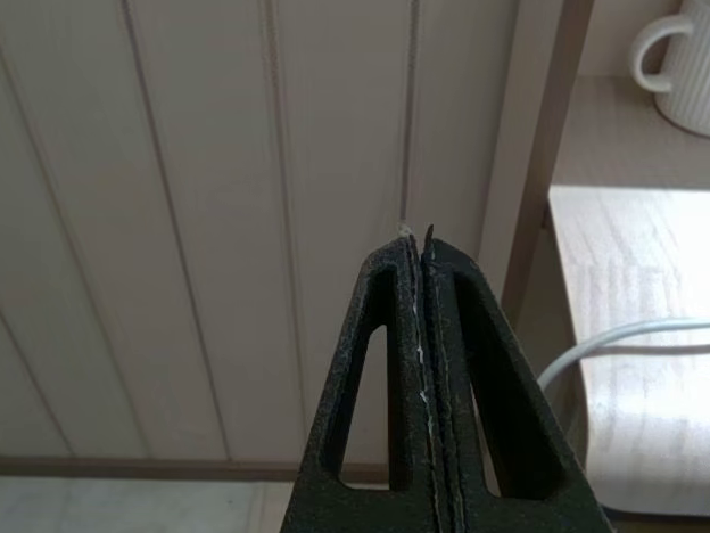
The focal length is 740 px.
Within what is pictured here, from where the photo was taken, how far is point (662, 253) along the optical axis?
0.46 meters

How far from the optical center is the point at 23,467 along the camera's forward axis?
1.07 m

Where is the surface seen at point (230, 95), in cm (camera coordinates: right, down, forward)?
(-10.9, -14.9, 64.8)

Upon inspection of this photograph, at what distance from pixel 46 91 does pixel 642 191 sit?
0.49 meters

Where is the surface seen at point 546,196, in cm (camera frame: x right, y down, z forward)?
(12.4, -4.6, 48.8)

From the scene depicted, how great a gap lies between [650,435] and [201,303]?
1.857ft

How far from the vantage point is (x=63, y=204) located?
2.404 ft

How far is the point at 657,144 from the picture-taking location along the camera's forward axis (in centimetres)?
53.9

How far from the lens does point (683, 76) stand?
529mm

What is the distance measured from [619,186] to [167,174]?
0.41 metres

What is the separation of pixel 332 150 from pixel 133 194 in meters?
0.20

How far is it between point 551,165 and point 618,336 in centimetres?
12.5

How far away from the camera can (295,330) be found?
2.858 feet

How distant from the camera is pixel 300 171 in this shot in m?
0.71

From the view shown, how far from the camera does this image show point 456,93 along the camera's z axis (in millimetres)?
645

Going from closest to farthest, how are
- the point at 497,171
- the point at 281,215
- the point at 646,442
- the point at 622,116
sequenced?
the point at 646,442
the point at 622,116
the point at 497,171
the point at 281,215

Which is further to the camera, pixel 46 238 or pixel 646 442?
pixel 46 238

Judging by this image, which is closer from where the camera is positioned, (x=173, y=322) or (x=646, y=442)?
(x=646, y=442)

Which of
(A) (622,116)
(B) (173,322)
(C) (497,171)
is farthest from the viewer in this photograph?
(B) (173,322)

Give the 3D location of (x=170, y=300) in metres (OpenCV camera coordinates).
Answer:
(-0.208, 0.036, 0.831)

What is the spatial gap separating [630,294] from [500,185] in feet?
0.67

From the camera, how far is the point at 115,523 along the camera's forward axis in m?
1.04

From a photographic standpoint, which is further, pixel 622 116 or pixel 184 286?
pixel 184 286
